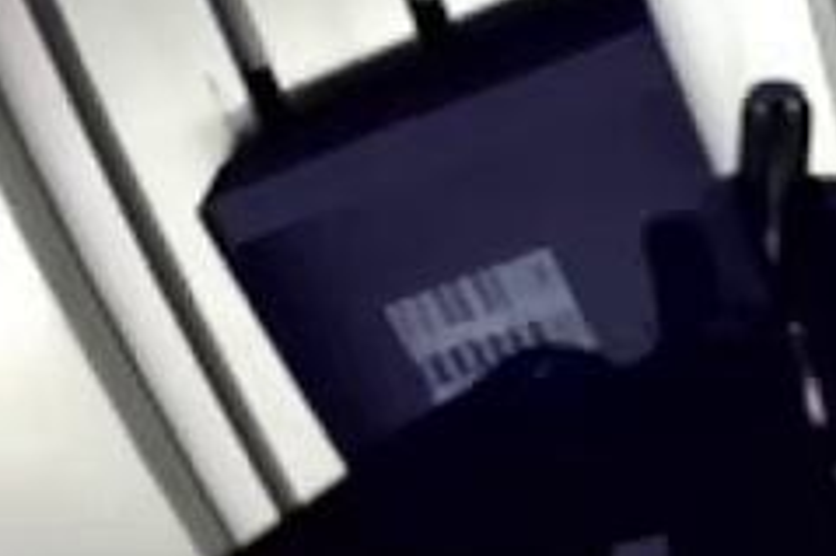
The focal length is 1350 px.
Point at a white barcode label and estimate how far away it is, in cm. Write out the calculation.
Position in the image: (498, 309)
Opposite edges: (410, 353), (572, 296)
Size in pixels = √((572 - 410)² + (353 - 296)²) = 172 px
Real size ≈ 5.0 cm
Distance = focal length · real size / size in pixels = 1350 · 5.0 / 172 = 39.2 cm
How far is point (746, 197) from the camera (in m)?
0.169
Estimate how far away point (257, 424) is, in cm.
40.5
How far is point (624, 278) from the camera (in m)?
0.371
